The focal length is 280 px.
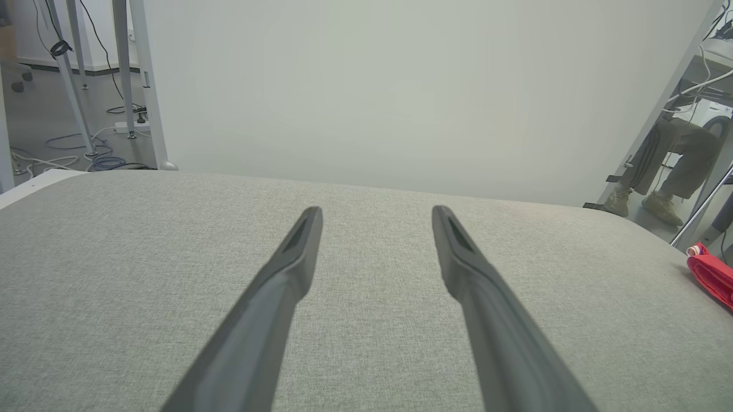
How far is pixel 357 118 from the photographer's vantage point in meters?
0.65

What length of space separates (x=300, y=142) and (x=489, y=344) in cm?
66.3

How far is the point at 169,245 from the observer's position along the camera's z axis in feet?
0.94

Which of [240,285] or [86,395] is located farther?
[240,285]

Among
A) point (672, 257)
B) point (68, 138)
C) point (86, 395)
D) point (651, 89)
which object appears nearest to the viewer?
point (86, 395)

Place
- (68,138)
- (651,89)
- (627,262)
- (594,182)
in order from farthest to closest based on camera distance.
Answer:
(68,138)
(594,182)
(651,89)
(627,262)

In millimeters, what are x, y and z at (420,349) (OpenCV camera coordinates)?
(45, 128, 231)

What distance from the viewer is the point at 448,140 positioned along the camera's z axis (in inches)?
27.02

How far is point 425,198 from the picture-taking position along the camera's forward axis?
0.49 metres

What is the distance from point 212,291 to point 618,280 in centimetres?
48.6

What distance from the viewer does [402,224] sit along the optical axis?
0.39 m

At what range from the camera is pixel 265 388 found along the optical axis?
0.06 meters

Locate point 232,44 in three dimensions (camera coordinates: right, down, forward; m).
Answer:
(-0.276, -0.312, 0.569)

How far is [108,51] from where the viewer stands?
2070 millimetres

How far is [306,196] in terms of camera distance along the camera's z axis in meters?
0.42

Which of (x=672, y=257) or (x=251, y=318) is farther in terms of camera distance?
(x=672, y=257)

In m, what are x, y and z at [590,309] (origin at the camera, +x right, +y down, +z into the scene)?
(0.248, 0.127, 0.300)

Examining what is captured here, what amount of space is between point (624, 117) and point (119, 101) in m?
2.54

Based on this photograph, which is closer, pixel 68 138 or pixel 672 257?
pixel 672 257

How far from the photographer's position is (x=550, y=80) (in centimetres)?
62.2

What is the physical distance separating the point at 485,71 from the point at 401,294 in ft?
1.80

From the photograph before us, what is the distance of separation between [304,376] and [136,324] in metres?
0.14

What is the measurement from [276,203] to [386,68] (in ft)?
1.29
